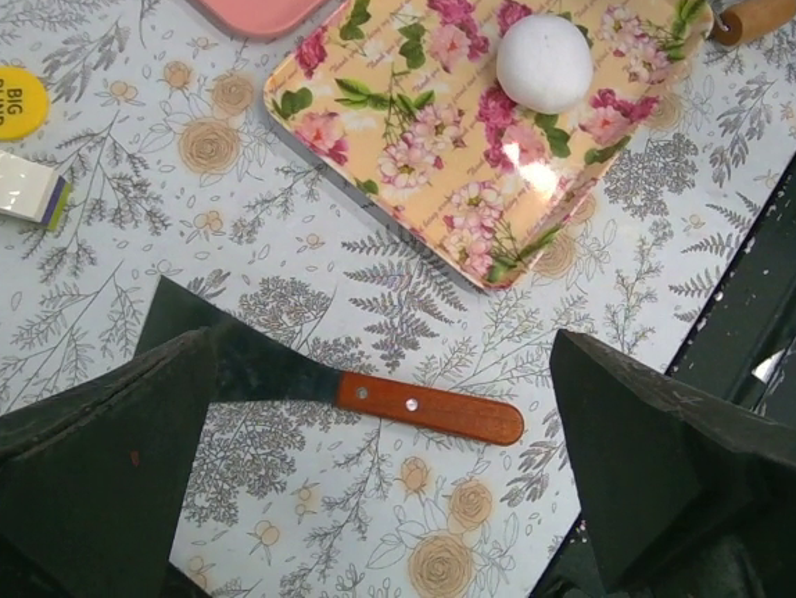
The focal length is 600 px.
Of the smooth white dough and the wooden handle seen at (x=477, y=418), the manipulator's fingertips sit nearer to the wooden handle.
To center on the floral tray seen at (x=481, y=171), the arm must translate right.
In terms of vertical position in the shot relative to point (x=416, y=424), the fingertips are further up.
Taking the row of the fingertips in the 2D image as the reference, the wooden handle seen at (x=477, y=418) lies below it.
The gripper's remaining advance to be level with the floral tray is 23.5 cm.
